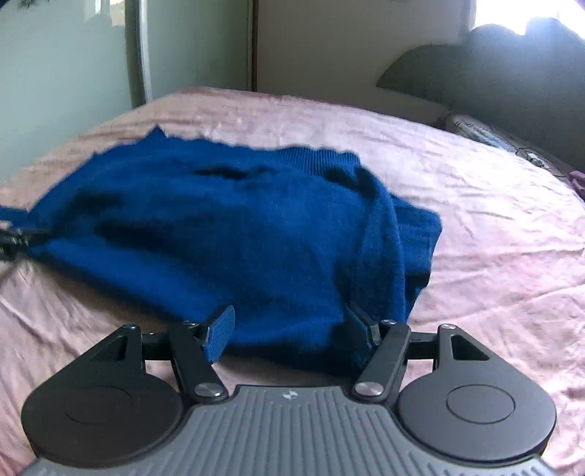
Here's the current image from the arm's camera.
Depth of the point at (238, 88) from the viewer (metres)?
1.340 m
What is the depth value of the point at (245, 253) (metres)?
0.180 m
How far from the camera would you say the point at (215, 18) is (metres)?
0.932 m
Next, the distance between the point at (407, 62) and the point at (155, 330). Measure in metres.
1.442 m
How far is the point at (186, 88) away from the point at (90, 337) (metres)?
1.211 m
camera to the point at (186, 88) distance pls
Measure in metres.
1.010 m
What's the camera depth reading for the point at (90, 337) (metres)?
0.132 m
